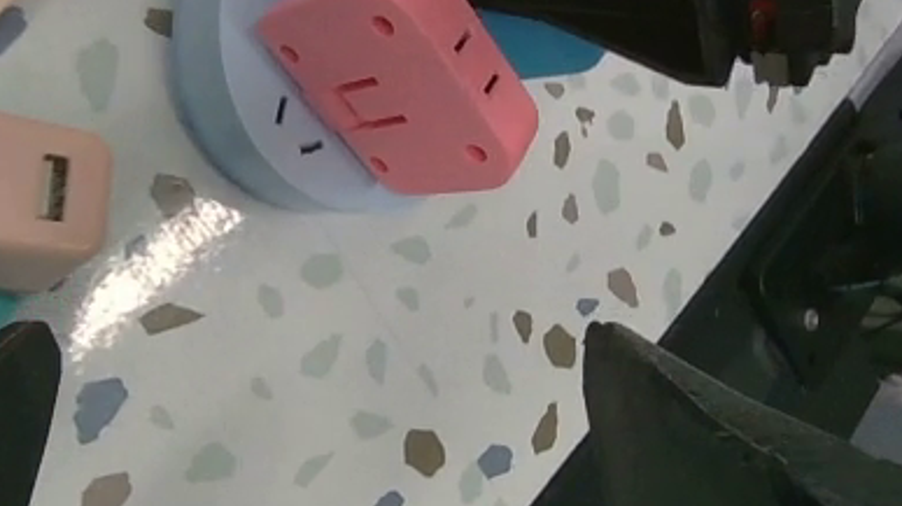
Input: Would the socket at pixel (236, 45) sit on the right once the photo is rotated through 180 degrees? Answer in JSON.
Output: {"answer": "yes"}
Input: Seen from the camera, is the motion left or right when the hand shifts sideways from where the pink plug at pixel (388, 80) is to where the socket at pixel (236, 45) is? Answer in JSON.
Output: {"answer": "left"}
